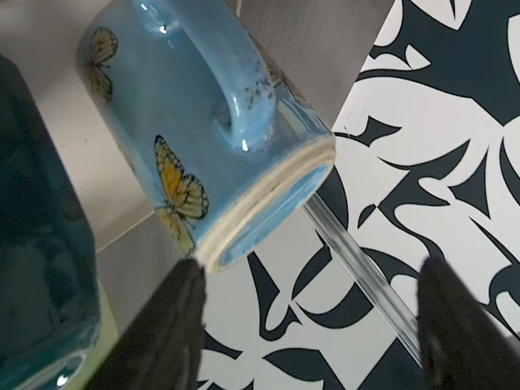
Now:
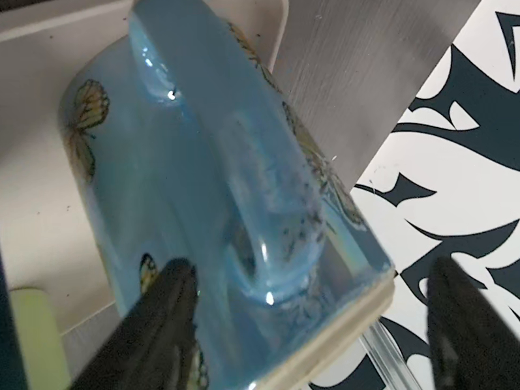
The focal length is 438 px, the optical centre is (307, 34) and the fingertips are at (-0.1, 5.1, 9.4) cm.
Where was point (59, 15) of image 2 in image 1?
out of view
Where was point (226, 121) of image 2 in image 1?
[208, 37]
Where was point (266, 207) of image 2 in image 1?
[236, 84]
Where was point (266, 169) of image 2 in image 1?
[236, 62]
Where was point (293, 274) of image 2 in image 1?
[257, 124]
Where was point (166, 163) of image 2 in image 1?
[165, 75]
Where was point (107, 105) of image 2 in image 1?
[116, 43]
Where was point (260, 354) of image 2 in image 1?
[240, 179]
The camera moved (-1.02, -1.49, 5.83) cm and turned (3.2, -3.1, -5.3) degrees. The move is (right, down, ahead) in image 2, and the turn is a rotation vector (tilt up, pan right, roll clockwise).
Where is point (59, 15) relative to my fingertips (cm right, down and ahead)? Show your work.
In image 1: out of view, so can't triangulate
Depth ~ 12.4 cm
Right of the camera = (x - centre x) * depth / focal length = (59 - 307) * 12.4 / 438 = -7.0 cm
Down from the camera = (y - centre y) * depth / focal length = (15 - 34) * 12.4 / 438 = -0.5 cm
From the fingertips = (right, down, depth) - fingertips = (-7.0, -0.5, 12.4) - (-0.1, 5.1, 9.4) = (-6.9, -5.6, 3.0) cm
Between the fingers? no
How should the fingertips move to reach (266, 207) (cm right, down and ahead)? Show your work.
In image 1: (236, 84)
Lens distortion: small
Without the rotation = (236, 84) rotated by (-3.2, 3.1, 5.3) degrees = (254, 103)
Parallax in y = 103 - 207 = -104 px
Pixels from centre = 103 - 34 = 69 px
Depth = (focal length * move down - pixels from centre * move ahead) / parallax = (438 * (-1.49) - 69 * 5.83) / (-104) = (-652.62 - 402.27) / (-104) = -1054.89 / (-104) = 10.1 cm
Right of the camera ~ -0.9 cm
Down from the camera ~ 3.8 cm
From the fingertips = (right, down, depth) - fingertips = (-0.9, 3.8, 10.1) - (-0.1, 5.1, 9.4) = (-0.8, -1.3, 0.7) cm
Between the fingers? maybe
